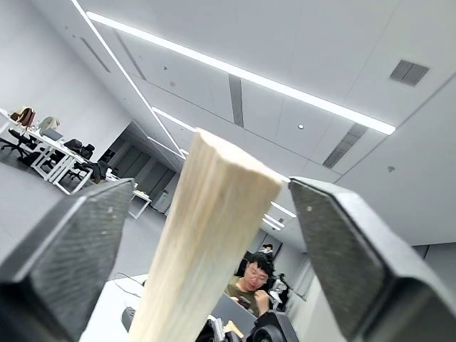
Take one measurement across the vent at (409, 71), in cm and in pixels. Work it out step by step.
Actual size ≈ 15.1 cm
Edges: (406, 84), (412, 63)
Apparent size = sqrt((412 - 406)^2 + (84 - 63)^2) = 22 px
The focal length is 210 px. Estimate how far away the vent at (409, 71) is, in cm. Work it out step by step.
Depth = focal length * actual size / apparent size = 210 * 15.1 / 22 = 144.1 cm
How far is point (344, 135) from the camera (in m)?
2.350
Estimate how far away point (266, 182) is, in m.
0.091
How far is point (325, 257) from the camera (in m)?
0.079
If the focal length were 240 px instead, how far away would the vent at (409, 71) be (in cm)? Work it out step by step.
Depth = focal length * actual size / apparent size = 240 * 15.1 / 22 = 164.7 cm
